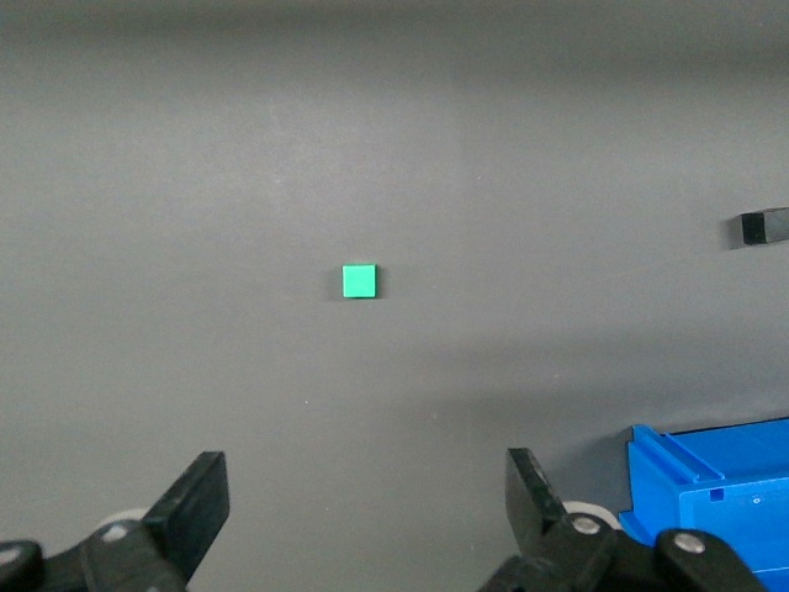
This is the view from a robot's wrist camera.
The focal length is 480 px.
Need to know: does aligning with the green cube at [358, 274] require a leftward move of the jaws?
yes

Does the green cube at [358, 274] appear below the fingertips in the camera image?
no

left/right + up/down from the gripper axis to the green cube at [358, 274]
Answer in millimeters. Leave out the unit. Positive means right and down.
(-36, -59)

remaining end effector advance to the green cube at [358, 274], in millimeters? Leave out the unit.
388

